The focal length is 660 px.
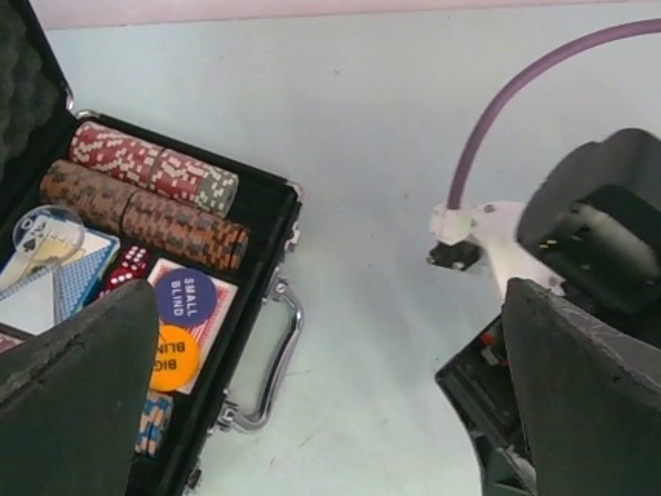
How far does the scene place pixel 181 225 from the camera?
0.507 meters

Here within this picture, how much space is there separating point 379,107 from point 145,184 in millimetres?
258

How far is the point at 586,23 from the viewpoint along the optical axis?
0.801 metres

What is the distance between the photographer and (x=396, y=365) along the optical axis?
53.0cm

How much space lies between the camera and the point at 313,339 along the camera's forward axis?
1.735ft

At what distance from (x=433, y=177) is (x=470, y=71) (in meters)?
0.162

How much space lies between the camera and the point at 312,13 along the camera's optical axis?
0.723m

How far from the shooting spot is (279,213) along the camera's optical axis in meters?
0.540

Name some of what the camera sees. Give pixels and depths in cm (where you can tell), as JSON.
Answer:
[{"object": "blue button", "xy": [182, 296], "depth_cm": 49.5}, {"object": "red die", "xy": [128, 267]}]

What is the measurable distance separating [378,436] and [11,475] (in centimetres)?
43.5

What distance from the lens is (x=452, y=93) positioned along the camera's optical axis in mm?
697

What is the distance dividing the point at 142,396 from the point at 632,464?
9.5 cm

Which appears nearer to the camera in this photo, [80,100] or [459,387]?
[459,387]

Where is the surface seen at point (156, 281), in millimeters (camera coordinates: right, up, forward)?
(-131, -24, 502)

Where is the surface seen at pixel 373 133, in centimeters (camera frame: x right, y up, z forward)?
(4.3, 11.4, 64.9)

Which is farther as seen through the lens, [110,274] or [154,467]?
[110,274]

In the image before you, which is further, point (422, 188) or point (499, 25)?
point (499, 25)

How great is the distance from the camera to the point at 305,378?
51.1 cm
